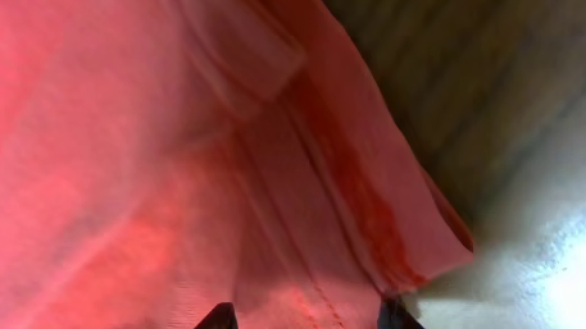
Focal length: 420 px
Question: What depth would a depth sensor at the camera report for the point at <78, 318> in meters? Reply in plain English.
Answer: That's 0.147 meters.

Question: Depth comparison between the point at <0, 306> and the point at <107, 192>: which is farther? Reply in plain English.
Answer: That would be the point at <0, 306>.

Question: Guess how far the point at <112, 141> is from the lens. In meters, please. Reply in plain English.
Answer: I'd say 0.113 meters.

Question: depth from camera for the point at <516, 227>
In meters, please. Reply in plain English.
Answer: I'd estimate 0.085 meters.

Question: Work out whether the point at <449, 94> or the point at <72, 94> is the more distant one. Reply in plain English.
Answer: My answer is the point at <72, 94>.

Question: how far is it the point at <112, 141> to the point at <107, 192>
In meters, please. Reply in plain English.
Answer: About 0.016 meters, straight-line.

